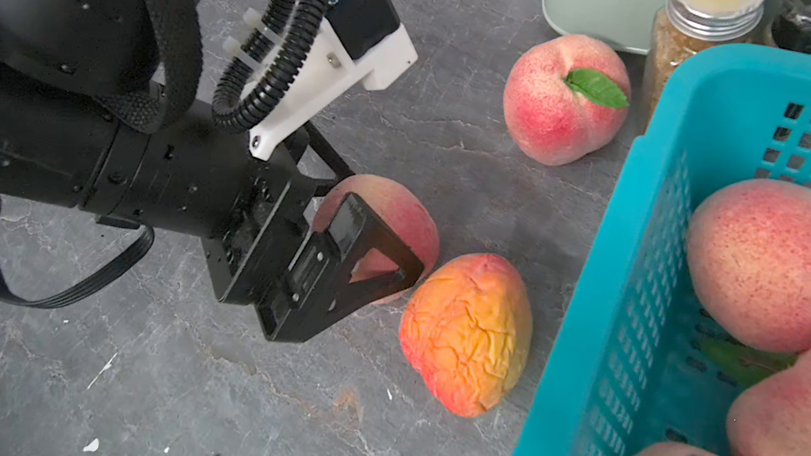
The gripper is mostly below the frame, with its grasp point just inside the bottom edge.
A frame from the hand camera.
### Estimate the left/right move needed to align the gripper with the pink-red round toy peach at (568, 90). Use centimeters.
6.6 centimeters to the right to line up with the pink-red round toy peach at (568, 90).

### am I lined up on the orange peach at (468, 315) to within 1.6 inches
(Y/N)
N.

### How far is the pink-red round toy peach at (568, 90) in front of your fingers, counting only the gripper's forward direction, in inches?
The pink-red round toy peach at (568, 90) is 8.2 inches ahead.

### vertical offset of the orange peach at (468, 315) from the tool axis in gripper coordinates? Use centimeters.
The gripper's vertical error to the orange peach at (468, 315), expressed in its own frame, is 7.7 centimeters down.

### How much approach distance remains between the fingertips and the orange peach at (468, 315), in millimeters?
112 millimeters more.

